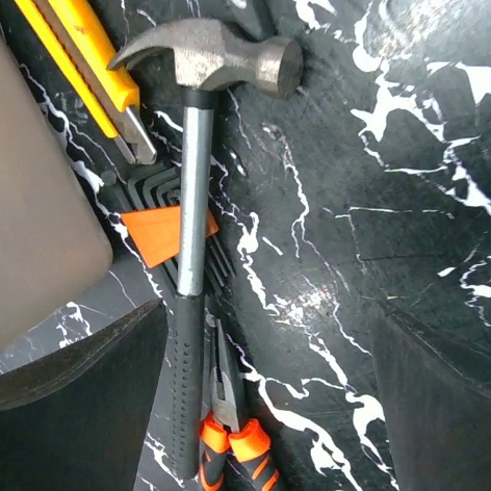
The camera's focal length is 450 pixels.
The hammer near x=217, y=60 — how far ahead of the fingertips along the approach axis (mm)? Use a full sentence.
The forward distance from the fingertips along the approach axis to the hammer near x=217, y=60 is 74 mm.
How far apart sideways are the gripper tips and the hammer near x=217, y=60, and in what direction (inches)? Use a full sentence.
With respect to the gripper tips, the lateral displacement of the hammer near x=217, y=60 is 0.4 in left.
